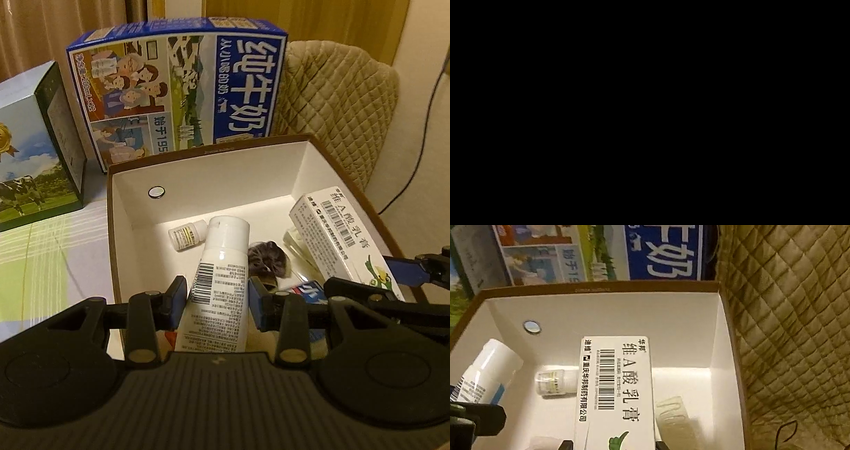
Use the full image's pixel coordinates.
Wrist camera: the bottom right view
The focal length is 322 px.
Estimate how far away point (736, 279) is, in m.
0.41
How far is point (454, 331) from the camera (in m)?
0.28
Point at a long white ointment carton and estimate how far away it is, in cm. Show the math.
Location: (616, 418)
Edge pixels: (574, 436), (655, 436)
Apparent span = 655 − 574 = 81 px
Physical span ≈ 3.4 cm
Depth = focal length × physical span / apparent span = 322 × 3.4 / 81 = 13.5 cm
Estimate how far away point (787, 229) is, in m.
0.35
